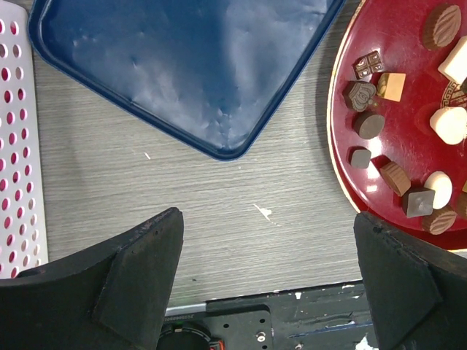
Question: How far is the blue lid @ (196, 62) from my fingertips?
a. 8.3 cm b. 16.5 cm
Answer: b.

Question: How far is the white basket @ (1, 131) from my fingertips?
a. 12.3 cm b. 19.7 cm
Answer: b.

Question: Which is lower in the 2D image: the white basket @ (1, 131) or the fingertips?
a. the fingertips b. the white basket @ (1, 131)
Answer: a.

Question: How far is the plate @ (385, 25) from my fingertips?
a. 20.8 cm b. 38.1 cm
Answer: a.

